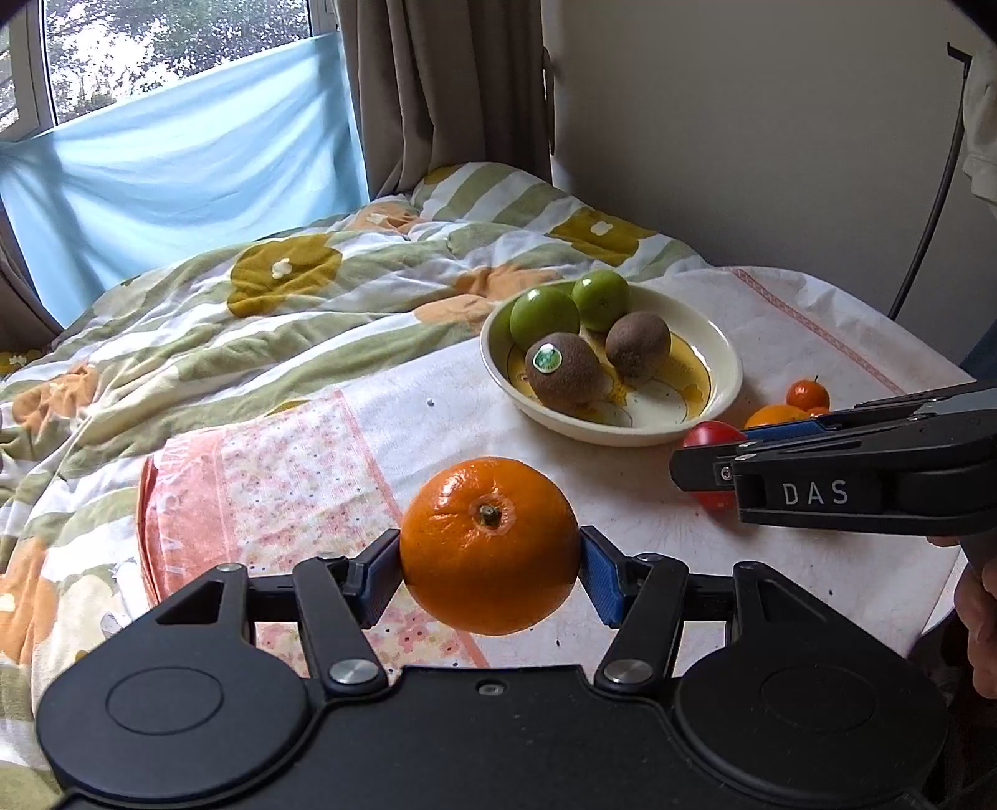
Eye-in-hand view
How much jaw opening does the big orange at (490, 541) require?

0.051 m

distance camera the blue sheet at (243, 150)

1.073 m

